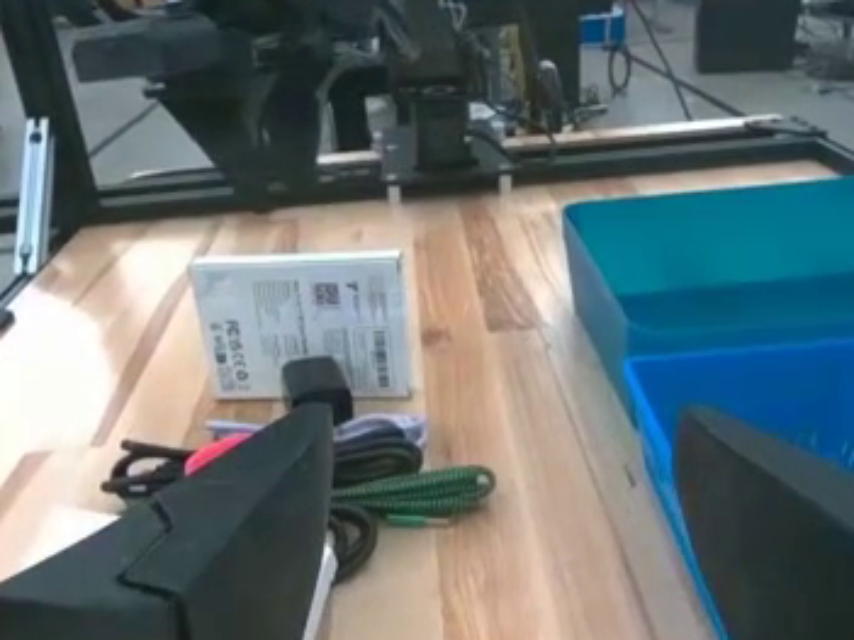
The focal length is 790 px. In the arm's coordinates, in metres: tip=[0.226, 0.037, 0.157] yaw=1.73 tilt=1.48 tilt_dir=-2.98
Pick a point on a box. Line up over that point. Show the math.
Box: pixel (290, 307)
Spot straight below the gripper: below the picture
Offset right in the picture: about -0.095 m
Offset up in the picture: about 0.302 m
Picture right, in the arm's axes = (cos(yaw), sin(yaw)) = (cos(1.73), sin(1.73)) = (-0.159, 0.987)
Picture up, in the arm's axes = (-sin(yaw), cos(yaw)) = (-0.987, -0.159)
Move = offset right * picture right + offset up * picture up = -0.095 * (-0.159, 0.987) + 0.302 * (-0.987, -0.159) = (-0.283, -0.142) m
New position = tip + move = (0.226, 0.037) + (-0.283, -0.142) = (-0.057, -0.105) m
Length of the move = sqrt((-0.283)^2 + (-0.142)^2) = 0.317 m
Lined up before moving (within 0.02 m)? 0.317 >= 0.02, so no
